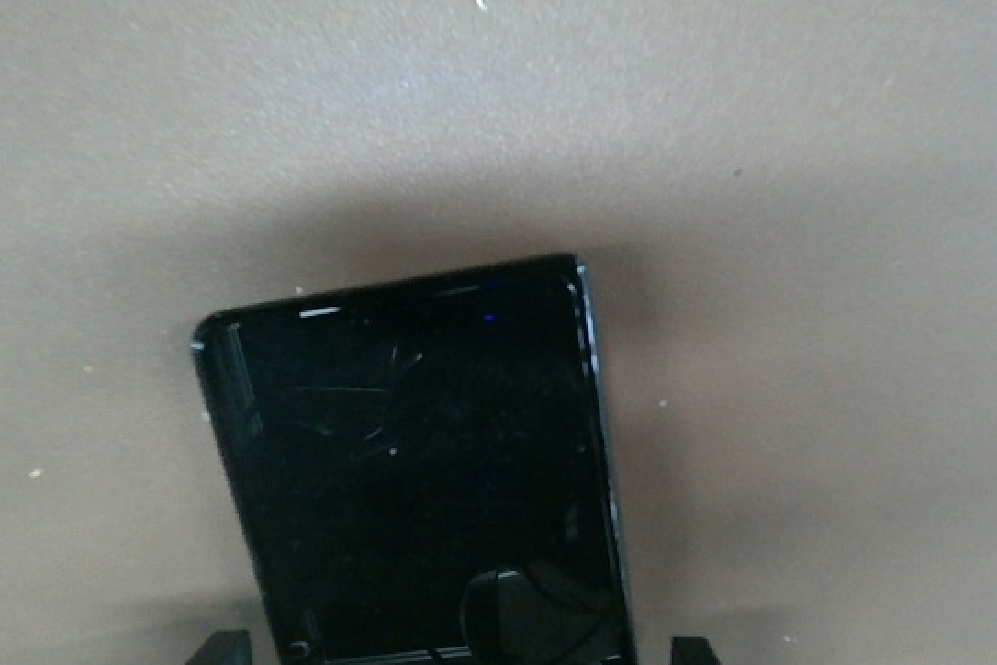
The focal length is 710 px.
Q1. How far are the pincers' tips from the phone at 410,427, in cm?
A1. 6.6 cm.

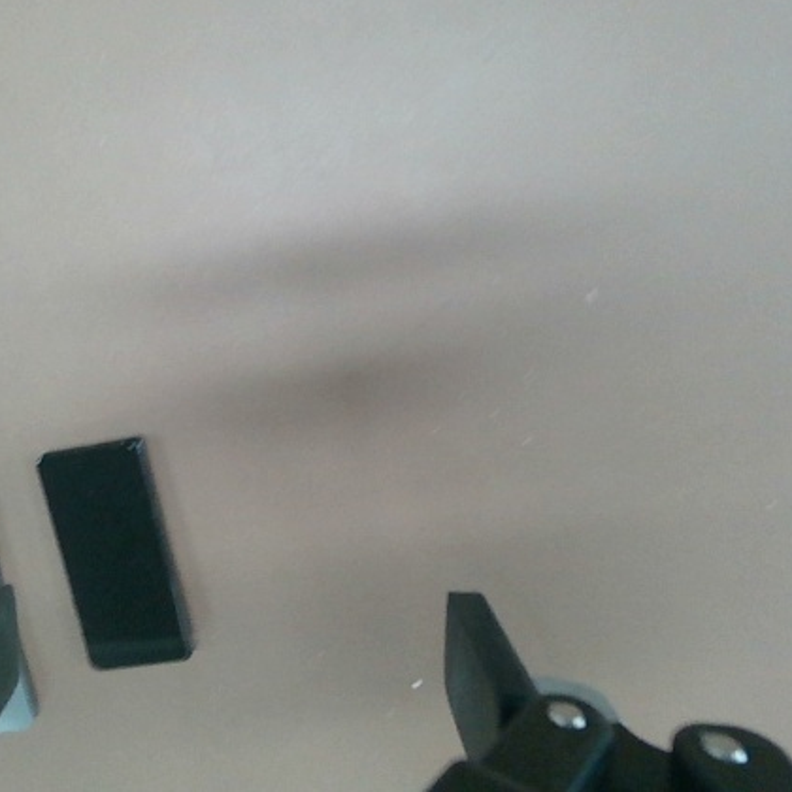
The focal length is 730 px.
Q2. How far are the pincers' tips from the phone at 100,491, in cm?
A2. 33.4 cm.

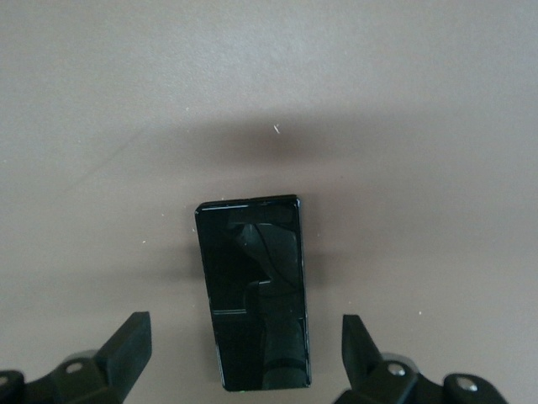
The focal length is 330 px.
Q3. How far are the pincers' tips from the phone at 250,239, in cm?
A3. 6.8 cm.

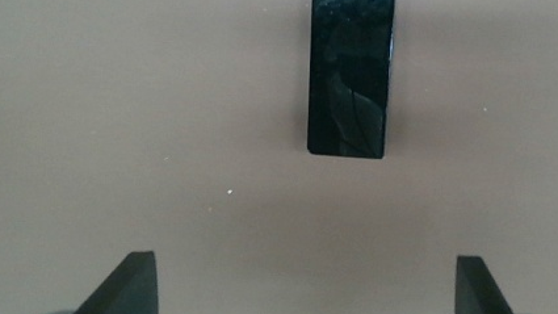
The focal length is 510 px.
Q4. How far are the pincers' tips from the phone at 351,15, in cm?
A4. 29.7 cm.

